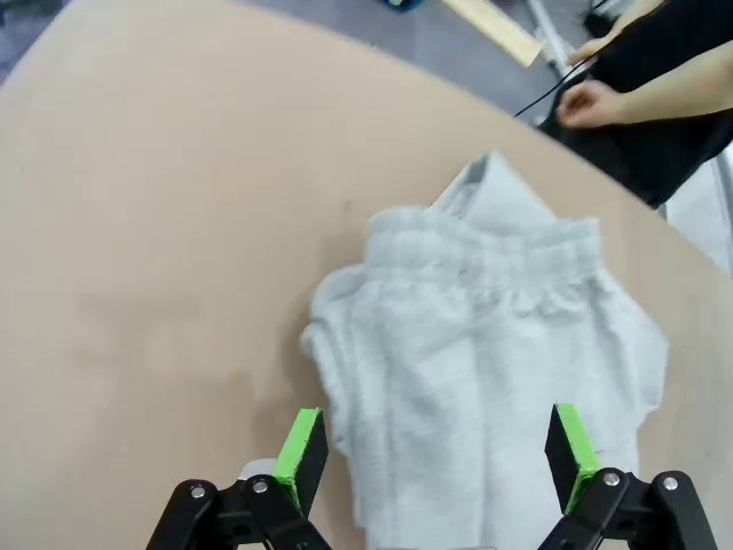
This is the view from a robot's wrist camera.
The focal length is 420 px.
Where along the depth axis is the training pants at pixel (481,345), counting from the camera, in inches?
Approximately 9.8 in.

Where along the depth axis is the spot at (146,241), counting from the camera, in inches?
Approximately 9.6 in.

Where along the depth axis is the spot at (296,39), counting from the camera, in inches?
Approximately 12.6 in.

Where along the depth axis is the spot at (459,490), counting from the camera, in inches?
Approximately 8.3 in.

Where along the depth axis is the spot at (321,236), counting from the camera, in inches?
Approximately 11.3 in.

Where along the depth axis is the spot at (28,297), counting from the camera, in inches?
Approximately 8.2 in.

